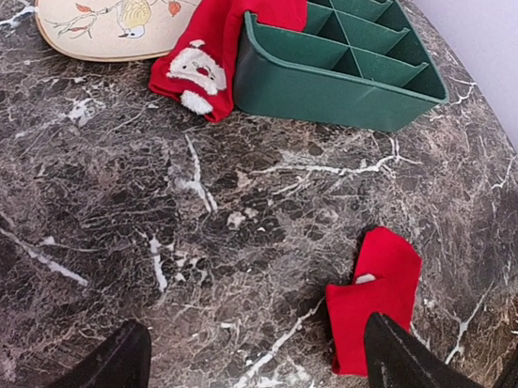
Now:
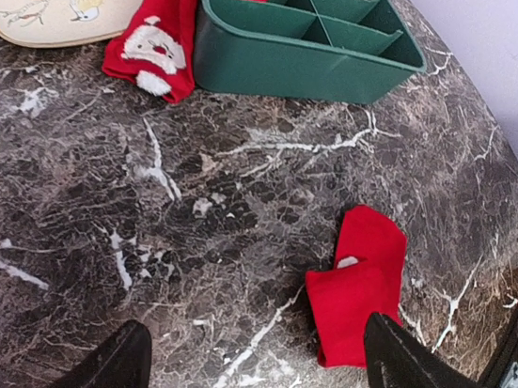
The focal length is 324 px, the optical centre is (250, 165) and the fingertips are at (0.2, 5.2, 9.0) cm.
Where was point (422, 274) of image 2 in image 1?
[434, 295]
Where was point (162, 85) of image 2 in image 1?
[204, 104]
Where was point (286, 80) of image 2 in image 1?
[318, 107]
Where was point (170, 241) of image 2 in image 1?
[205, 249]
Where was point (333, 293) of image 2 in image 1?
[350, 306]
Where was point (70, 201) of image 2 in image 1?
[113, 206]
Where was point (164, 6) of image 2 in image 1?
[209, 30]
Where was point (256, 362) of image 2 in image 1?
[275, 366]
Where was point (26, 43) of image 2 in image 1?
[76, 55]
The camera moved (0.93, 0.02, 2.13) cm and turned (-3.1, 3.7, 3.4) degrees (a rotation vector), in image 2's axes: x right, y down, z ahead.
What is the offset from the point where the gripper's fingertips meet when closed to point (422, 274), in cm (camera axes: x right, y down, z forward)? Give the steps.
Match in image 1: (434, 295)
Lens distortion: too large to triangulate
Depth: about 28.4 cm
Right of the camera: about 17.5 cm
Down from the camera: about 11.1 cm
From the fingertips = (right, down, depth) - fingertips = (17.5, 11.1, 28.4) - (0.2, 5.2, 9.0) = (17.3, 5.9, 19.4) cm
Between the fingers? no
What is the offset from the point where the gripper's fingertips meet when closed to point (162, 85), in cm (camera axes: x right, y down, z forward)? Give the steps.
Match in image 1: (204, 104)
Lens distortion: too large to triangulate
Depth: about 23.7 cm
Right of the camera: about -6.8 cm
Down from the camera: about -6.2 cm
From the fingertips = (right, down, depth) - fingertips = (-6.8, -6.2, 23.7) - (0.2, 5.2, 9.0) = (-7.0, -11.4, 14.7) cm
Between the fingers? no
